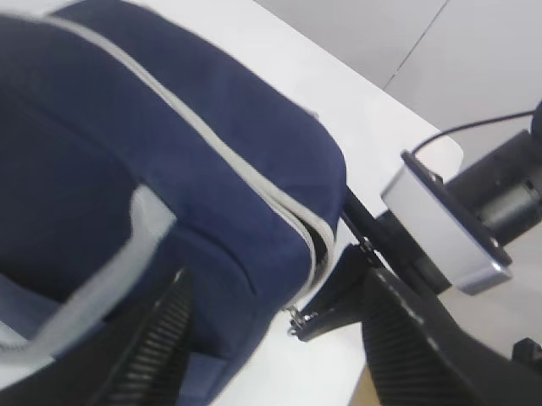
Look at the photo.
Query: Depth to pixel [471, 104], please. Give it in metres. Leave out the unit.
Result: 1.01
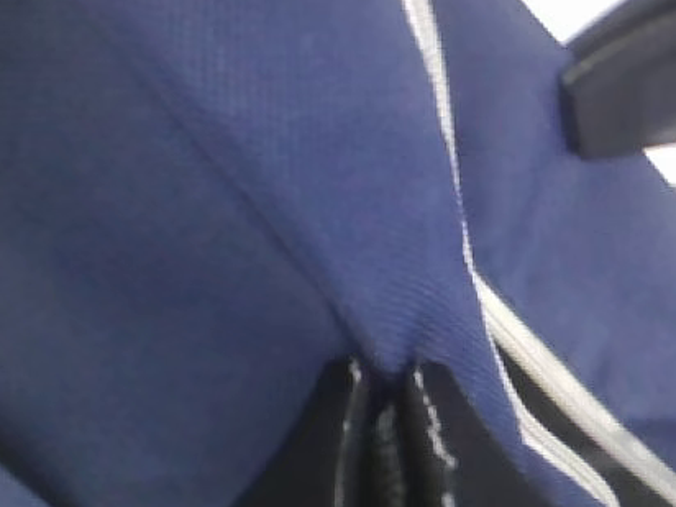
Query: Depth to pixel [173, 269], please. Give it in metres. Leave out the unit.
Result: 0.11
